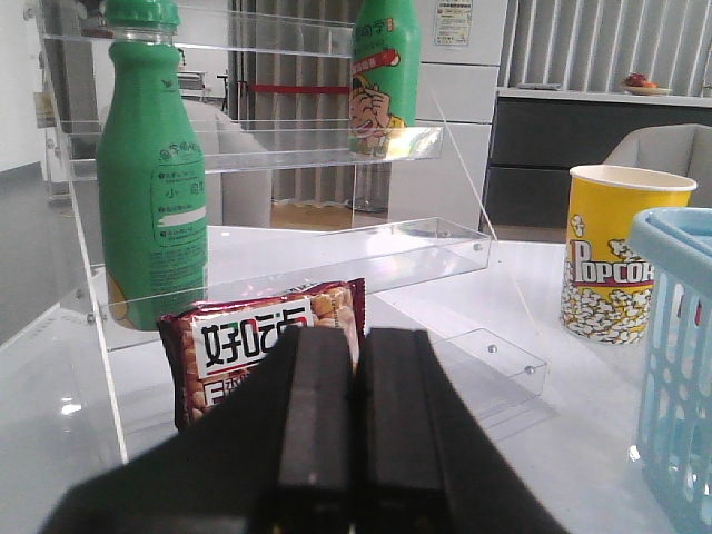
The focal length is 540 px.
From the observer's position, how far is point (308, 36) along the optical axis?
1.751 ft

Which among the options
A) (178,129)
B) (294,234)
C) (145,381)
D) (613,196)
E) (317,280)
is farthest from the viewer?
(294,234)

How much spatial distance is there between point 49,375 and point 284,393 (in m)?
0.486

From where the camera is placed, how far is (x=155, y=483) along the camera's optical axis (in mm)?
62

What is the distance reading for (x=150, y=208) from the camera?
33.5 centimetres

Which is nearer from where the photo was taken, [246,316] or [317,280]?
[246,316]

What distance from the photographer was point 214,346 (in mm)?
327

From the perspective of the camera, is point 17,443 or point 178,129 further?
point 17,443

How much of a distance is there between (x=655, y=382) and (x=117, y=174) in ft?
1.222

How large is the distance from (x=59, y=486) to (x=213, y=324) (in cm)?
16.0

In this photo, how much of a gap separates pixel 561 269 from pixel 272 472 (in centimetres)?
80.9

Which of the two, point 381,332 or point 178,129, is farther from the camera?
point 178,129

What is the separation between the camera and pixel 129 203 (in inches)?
13.09

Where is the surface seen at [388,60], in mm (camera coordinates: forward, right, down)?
(489, 29, -163)

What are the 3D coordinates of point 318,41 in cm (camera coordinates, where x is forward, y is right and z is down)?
(54.2, -3.8, -19.9)

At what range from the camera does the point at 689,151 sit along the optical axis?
163.9cm

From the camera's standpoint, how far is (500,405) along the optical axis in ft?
1.559

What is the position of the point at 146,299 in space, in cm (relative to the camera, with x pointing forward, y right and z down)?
(34.3, -13.2, 3.6)

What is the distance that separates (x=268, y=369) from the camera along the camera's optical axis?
92 millimetres

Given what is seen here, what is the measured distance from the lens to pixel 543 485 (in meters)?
0.384

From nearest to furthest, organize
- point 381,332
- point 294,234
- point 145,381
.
point 381,332, point 145,381, point 294,234

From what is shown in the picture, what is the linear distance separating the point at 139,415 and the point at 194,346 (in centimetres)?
15.7

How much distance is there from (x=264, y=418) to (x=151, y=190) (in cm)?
28.3
